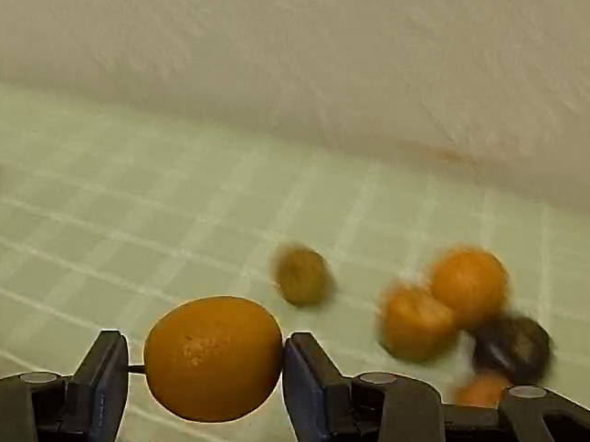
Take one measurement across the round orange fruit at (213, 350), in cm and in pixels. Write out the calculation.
Physical span ≈ 2.6 cm
Endpoints: (213, 297), (213, 423)
Span in pixels = 423 − 297 = 126 px
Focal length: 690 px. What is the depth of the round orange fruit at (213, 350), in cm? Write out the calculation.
Depth = focal length × physical span / span in pixels = 690 × 2.6 / 126 = 14.2 cm
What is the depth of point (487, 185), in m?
0.440
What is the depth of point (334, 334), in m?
0.306
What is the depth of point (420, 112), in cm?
44.1
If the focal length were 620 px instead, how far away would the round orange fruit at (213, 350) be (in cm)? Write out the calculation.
Depth = focal length × physical span / span in pixels = 620 × 2.6 / 126 = 12.8 cm
